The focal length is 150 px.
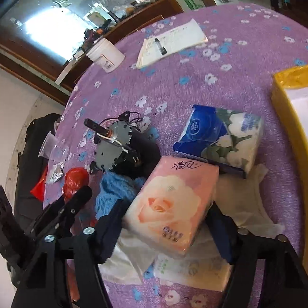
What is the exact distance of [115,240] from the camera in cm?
8.2

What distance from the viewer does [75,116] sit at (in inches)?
17.44

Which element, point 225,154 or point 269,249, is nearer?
point 269,249

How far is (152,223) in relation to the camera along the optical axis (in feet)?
0.288

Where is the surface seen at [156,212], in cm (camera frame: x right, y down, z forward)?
(0.1, 3.9, 9.2)

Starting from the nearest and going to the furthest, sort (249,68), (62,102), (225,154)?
(225,154), (249,68), (62,102)

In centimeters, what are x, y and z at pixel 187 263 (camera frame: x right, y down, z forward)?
(2.5, 8.6, 8.8)

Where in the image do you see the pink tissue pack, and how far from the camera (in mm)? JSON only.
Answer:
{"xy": [173, 203], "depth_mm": 93}

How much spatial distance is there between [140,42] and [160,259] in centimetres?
55.5

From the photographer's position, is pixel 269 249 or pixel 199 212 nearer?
pixel 269 249

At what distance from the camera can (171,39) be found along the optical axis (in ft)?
0.941

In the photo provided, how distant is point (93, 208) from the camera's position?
20.9 cm

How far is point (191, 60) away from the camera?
21.3cm

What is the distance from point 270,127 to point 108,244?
16.8 centimetres

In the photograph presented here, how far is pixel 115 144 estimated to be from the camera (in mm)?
137

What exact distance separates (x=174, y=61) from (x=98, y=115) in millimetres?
209

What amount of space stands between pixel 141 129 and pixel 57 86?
1.716 m

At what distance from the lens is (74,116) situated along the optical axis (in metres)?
0.448
